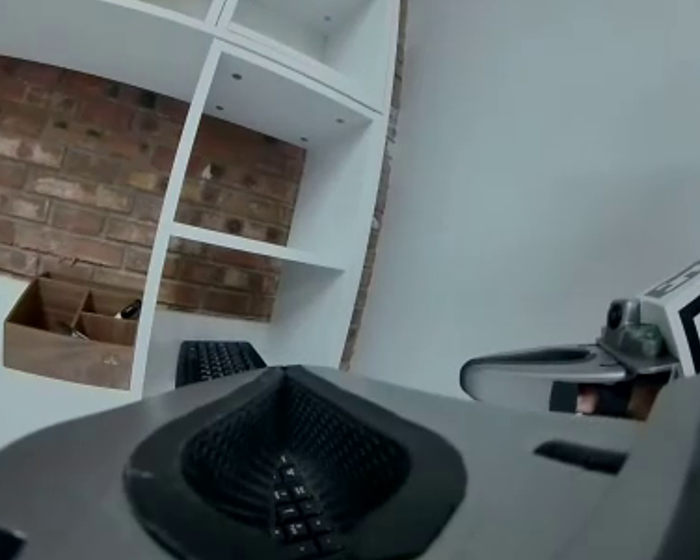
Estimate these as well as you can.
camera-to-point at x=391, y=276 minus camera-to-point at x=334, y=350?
Along the viewing axis, the point at x=391, y=276 lies beyond the point at x=334, y=350 by 39.4 cm.
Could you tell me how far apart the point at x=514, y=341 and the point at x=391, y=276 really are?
The point at x=514, y=341 and the point at x=391, y=276 sit about 37.3 cm from each other.
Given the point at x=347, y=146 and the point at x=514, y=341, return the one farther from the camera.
Given the point at x=347, y=146 and the point at x=514, y=341, the farther one from the lens is the point at x=514, y=341.
